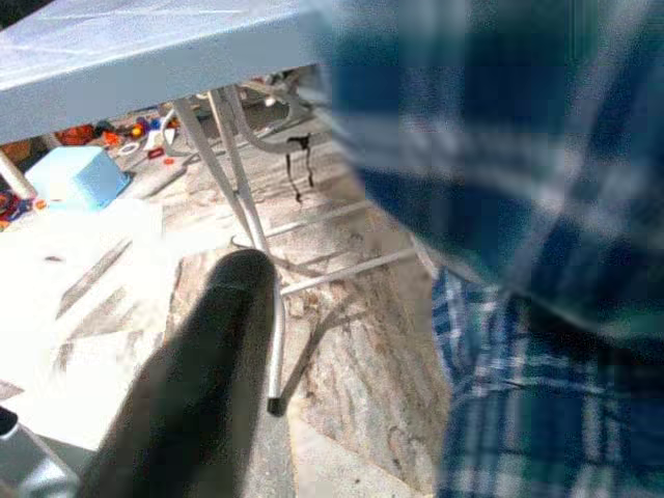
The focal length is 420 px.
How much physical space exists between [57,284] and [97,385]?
18.47 inches

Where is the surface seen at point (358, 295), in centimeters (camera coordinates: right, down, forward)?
(5.6, 11.9, 103.6)

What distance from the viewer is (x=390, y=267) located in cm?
108.1

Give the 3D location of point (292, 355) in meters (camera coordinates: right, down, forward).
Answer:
(-0.098, 0.244, 0.951)

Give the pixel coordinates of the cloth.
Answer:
[518,208]

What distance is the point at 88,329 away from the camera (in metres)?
1.127

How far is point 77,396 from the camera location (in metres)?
0.977

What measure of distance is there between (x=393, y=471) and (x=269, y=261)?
763 millimetres

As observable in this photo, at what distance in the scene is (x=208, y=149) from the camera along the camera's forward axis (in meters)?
0.704

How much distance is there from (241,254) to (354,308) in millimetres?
922

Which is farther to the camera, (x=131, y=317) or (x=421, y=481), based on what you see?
(x=131, y=317)

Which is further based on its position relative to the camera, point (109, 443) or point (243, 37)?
point (243, 37)

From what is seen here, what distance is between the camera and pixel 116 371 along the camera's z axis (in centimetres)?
100.8

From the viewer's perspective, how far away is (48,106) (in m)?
0.331

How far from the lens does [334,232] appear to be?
121.1 centimetres

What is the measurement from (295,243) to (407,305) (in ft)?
1.271

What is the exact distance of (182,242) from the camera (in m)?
1.321

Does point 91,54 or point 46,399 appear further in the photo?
point 46,399
